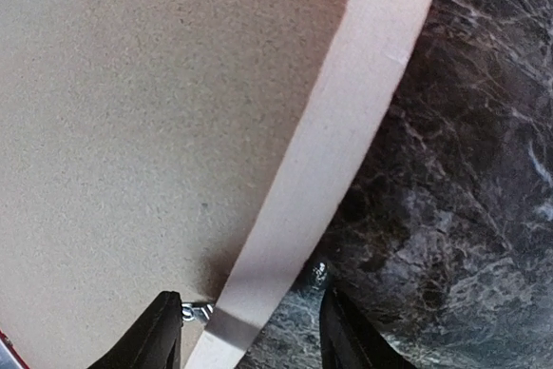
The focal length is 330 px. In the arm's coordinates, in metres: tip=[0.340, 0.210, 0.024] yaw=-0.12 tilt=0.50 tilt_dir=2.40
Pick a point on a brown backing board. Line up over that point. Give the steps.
Brown backing board: at (135, 78)
Where the gripper would land: (256, 299)
Error right in the image ≈ -0.044 m
Error up in the image ≈ 0.070 m
Image right, in the arm's axes = (cos(yaw), sin(yaw)) = (cos(-0.12), sin(-0.12)) = (0.993, -0.120)
Image up, in the arm's axes = (-sin(yaw), cos(yaw)) = (0.120, 0.993)
Move = error right * image right + error up * image up = -0.044 * (0.993, -0.120) + 0.070 * (0.120, 0.993) = (-0.035, 0.075) m
New position = tip + move = (0.340, 0.210) + (-0.035, 0.075) = (0.305, 0.285) m
Distance to move = sqrt((-0.035)^2 + 0.075^2) = 0.083 m
Lined up before the move (within 0.02 m)? 0.083 >= 0.02, so no
